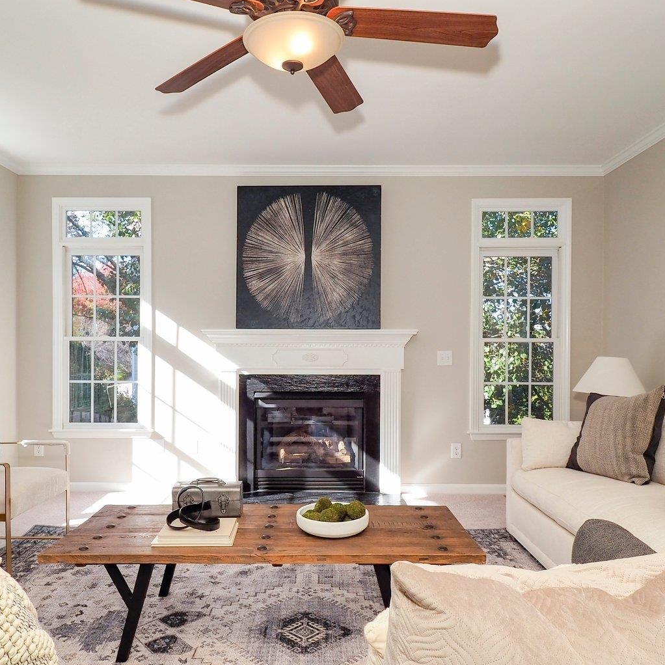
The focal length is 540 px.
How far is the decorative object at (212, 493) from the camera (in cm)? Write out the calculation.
Endpoints: (171, 495), (242, 499)
Real span ≈ 31.8 cm
Span in pixels = √((242 - 171)² + (499 - 495)²) = 71 px
Distance from the camera = focal length × real span / span in pixels = 540 × 31.8 / 71 = 241.9 cm
